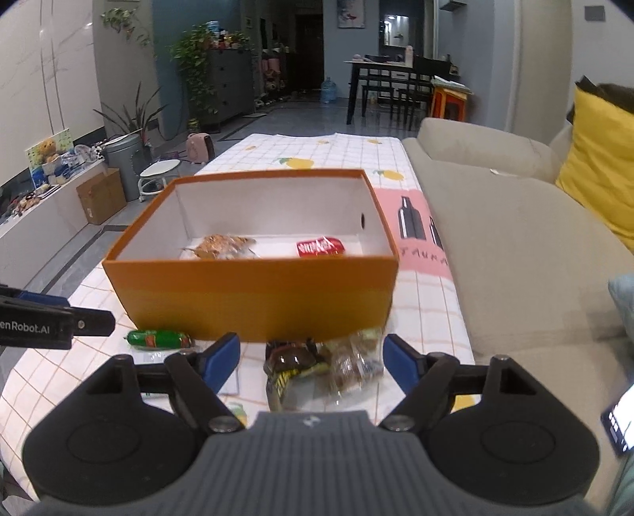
Operator: i need the depth for point (146,297)
Robot: 0.27 m
Operator: Looking at this photo, what's the depth of point (484,355)?
Robot: 0.31 m
Operator: What's the depth of point (522,181) in this frame?
Robot: 0.71 m
Operator: What's the extra depth of point (371,38) beyond point (460,81)?
Robot: 1.25 m
Operator: depth of point (227,94)
Robot: 2.83 m
